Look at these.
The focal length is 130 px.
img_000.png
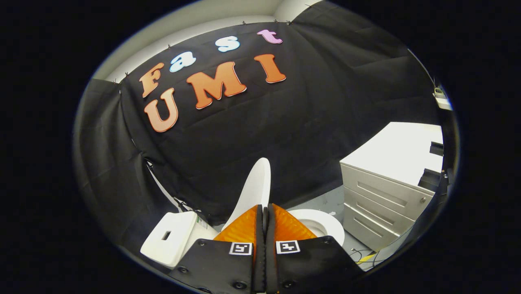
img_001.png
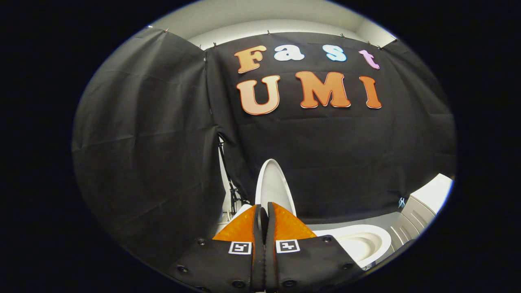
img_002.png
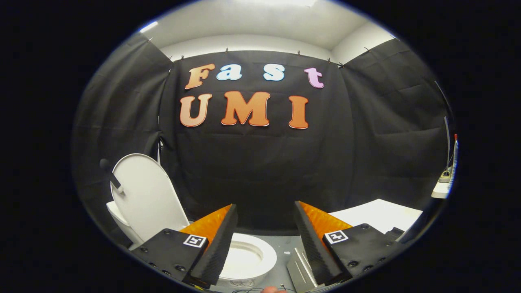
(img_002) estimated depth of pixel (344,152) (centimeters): 103.2
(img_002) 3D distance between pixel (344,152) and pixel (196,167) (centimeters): 132.0
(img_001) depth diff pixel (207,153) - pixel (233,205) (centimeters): -35.7
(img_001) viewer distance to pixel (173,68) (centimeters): 55.1
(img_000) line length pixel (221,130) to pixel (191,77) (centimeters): 53.7
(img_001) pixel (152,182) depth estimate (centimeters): 45.6
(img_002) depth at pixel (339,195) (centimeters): 104.9
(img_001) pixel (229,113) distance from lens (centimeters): 104.2
